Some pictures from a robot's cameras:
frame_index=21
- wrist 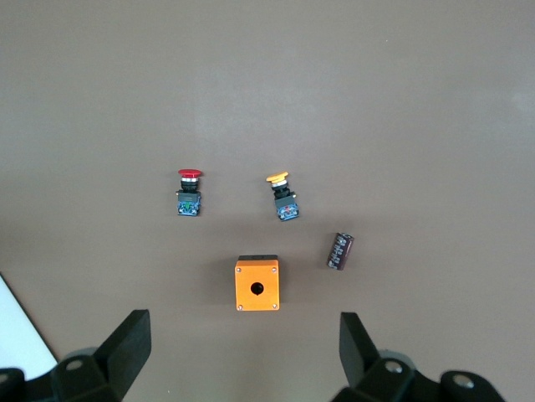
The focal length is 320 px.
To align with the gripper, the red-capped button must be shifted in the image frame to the right.
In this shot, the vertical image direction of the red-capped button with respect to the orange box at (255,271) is up.
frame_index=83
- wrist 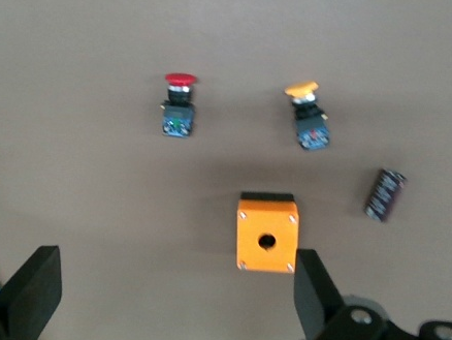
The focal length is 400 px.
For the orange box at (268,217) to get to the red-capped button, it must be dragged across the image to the left.
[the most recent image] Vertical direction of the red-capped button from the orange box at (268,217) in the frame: up
